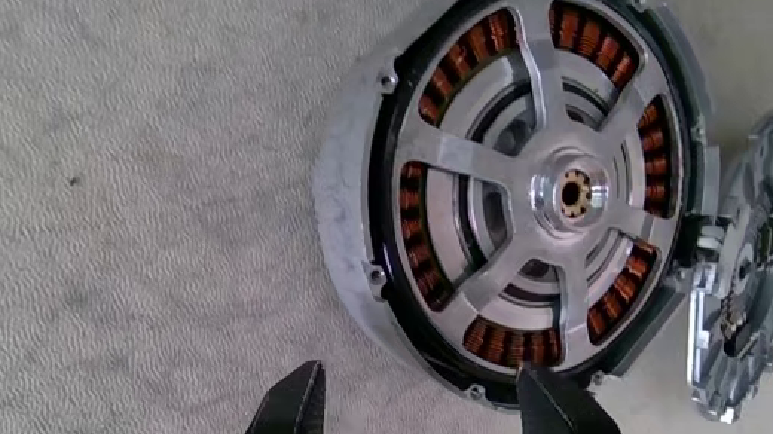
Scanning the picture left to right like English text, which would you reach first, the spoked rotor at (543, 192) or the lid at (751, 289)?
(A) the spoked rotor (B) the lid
(A)

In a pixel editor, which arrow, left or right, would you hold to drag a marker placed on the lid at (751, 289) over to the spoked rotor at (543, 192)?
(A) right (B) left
(B)

